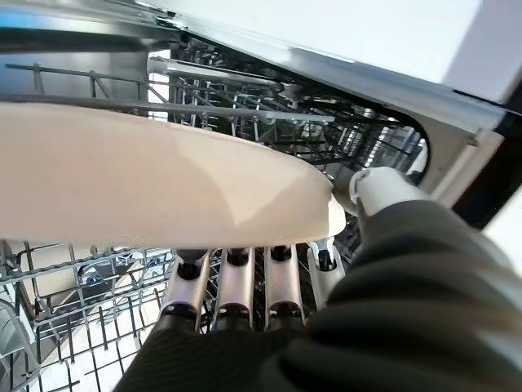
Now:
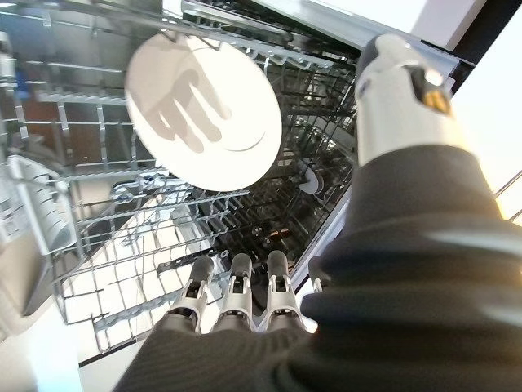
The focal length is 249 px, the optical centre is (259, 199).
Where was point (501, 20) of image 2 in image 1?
out of view
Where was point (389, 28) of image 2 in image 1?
[404, 76]
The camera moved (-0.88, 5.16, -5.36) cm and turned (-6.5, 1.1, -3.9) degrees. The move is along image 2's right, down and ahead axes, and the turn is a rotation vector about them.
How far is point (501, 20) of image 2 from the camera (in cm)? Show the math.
In image 1: out of view, so can't triangulate
Estimated depth ≈ 14.8 cm
